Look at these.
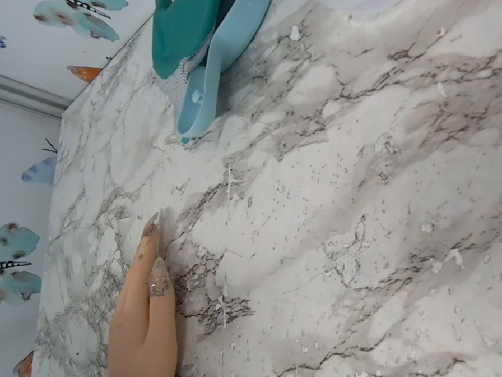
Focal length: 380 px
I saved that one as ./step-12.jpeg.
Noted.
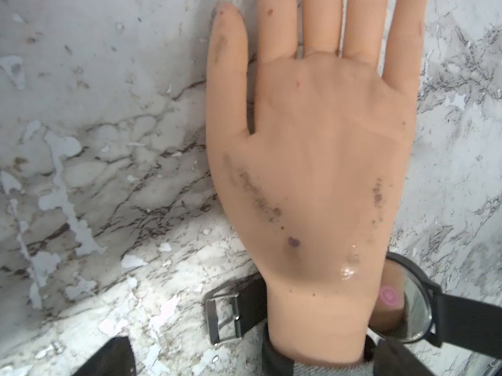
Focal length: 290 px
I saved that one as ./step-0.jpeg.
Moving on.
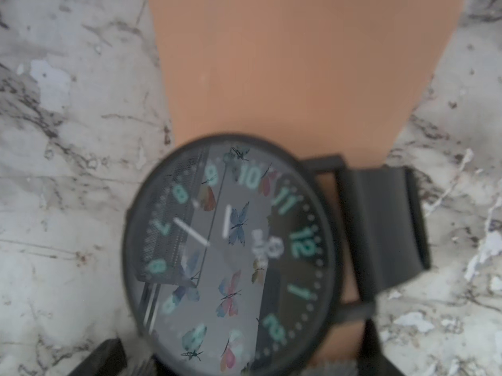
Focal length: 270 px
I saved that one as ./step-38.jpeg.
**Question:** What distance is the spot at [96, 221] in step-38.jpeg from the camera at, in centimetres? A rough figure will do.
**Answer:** 9 cm

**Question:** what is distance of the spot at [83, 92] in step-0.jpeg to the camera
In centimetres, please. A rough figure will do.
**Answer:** 10 cm

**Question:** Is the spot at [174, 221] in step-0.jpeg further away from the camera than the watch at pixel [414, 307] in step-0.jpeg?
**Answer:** nope

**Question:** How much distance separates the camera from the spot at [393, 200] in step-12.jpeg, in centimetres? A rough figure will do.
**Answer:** 19 cm

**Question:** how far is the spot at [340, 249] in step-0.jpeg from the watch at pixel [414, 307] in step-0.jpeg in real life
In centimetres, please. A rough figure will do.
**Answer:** 8 cm

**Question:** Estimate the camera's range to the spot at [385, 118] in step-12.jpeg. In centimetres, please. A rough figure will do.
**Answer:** 20 cm

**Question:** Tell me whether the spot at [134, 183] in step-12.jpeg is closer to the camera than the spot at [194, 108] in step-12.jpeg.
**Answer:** nope

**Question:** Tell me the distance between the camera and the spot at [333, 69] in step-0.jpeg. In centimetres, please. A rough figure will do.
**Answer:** 12 cm

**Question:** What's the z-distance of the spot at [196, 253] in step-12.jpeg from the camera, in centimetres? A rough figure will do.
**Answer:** 34 cm

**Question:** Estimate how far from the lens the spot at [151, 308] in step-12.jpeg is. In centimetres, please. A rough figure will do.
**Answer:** 33 cm

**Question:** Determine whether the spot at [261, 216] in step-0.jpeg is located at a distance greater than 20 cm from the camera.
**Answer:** nope

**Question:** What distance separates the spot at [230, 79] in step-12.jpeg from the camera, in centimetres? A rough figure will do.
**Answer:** 35 cm

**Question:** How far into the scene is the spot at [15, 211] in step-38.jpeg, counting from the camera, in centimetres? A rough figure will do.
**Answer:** 9 cm

